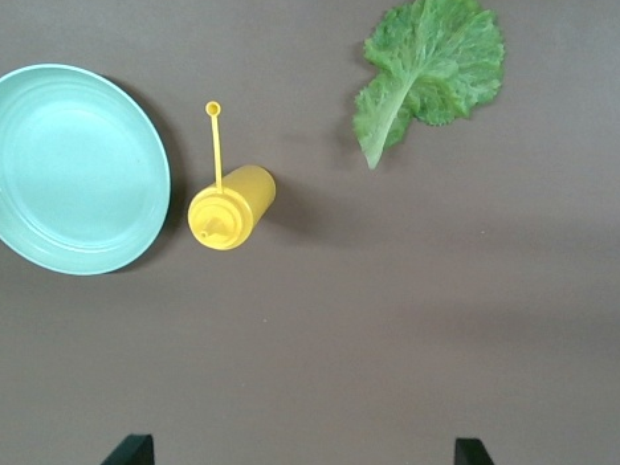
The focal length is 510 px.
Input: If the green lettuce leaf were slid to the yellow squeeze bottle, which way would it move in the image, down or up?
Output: down
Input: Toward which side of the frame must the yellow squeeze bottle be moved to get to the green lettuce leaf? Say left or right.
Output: right
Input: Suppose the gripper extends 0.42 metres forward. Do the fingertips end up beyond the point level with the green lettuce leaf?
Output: yes
